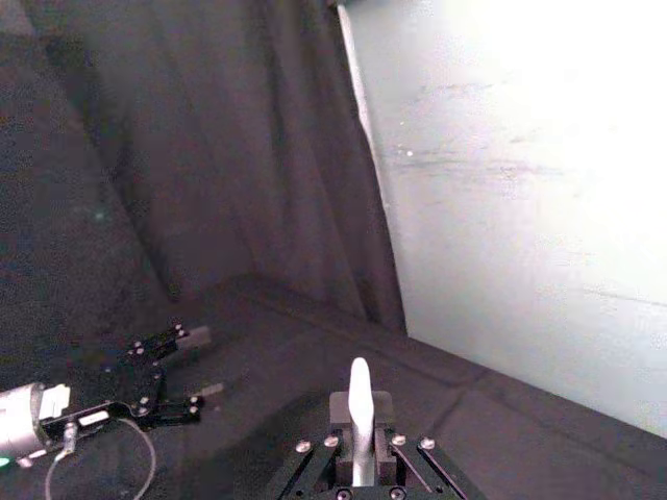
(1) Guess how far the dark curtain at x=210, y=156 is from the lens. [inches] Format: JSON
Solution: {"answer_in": 31.7}
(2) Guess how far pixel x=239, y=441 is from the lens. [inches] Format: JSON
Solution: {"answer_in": 17.6}
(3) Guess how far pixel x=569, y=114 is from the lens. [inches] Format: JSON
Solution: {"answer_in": 22.5}
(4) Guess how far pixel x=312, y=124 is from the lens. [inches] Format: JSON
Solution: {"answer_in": 32.8}
